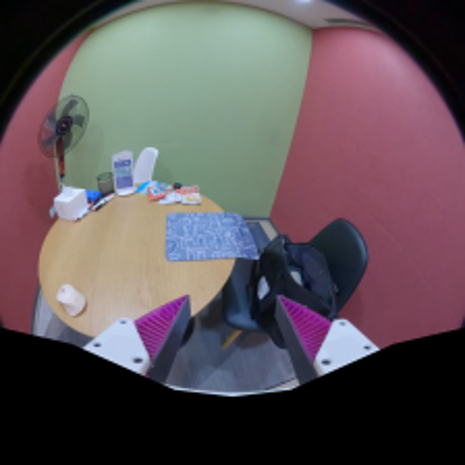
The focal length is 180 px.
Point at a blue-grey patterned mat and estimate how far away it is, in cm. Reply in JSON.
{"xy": [212, 237], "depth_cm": 60.3}
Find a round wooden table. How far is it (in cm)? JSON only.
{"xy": [115, 260], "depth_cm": 44.2}
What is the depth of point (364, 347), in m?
0.060
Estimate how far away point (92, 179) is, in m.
1.262
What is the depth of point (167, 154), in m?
1.396
